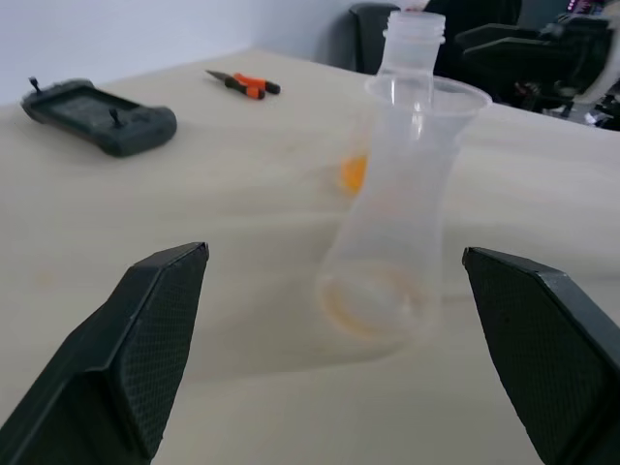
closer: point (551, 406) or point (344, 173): point (551, 406)
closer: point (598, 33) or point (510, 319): point (510, 319)
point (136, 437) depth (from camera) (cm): 6.2
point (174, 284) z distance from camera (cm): 7.7
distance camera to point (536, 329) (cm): 7.2
